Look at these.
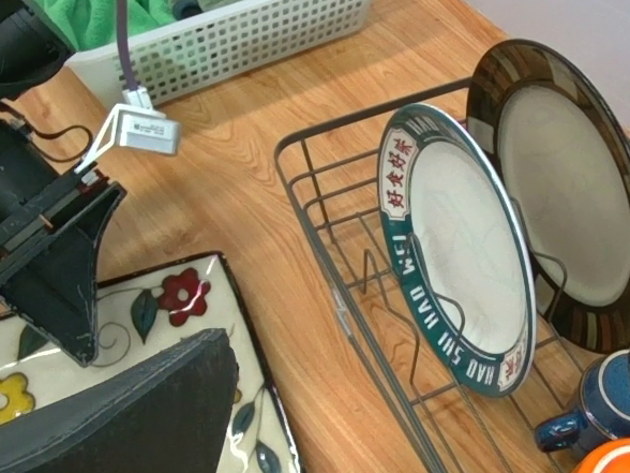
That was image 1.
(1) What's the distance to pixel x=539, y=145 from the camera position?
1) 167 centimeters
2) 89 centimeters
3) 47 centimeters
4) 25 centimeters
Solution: 3) 47 centimeters
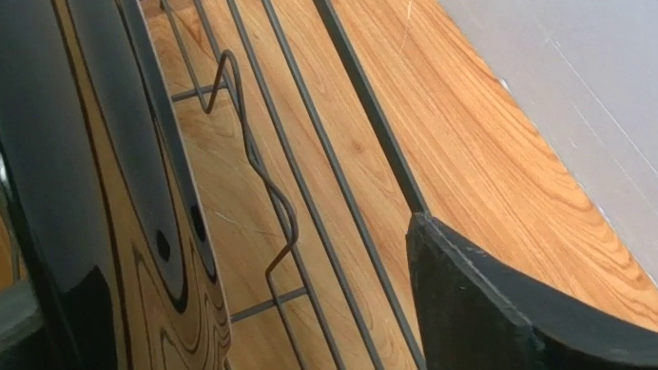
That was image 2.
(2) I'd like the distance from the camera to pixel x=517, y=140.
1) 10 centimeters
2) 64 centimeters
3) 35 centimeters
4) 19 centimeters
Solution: 3) 35 centimeters
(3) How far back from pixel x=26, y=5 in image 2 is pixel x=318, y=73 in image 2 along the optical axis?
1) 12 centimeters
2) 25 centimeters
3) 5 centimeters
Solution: 2) 25 centimeters
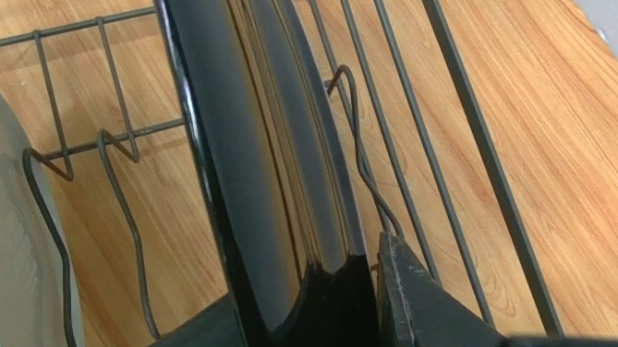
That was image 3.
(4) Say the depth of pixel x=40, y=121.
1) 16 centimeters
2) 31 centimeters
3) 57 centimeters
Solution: 2) 31 centimeters
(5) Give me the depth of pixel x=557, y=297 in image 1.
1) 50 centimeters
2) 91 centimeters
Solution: 1) 50 centimeters
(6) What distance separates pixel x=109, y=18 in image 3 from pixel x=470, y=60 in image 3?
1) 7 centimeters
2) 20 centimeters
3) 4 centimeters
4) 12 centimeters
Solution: 2) 20 centimeters
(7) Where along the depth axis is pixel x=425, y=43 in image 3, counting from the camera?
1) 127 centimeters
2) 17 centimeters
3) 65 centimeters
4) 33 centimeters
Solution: 4) 33 centimeters
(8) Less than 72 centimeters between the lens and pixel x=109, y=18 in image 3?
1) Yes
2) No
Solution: 1) Yes
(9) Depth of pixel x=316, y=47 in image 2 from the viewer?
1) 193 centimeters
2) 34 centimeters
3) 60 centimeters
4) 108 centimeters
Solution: 2) 34 centimeters
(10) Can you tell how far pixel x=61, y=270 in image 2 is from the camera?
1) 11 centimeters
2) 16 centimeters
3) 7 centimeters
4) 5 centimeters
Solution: 3) 7 centimeters
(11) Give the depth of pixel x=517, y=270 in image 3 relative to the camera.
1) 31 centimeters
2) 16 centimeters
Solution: 1) 31 centimeters
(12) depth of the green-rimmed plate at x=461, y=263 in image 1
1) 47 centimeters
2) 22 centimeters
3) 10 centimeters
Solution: 1) 47 centimeters
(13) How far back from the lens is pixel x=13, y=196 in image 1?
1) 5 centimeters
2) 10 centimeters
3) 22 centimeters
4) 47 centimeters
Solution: 4) 47 centimeters
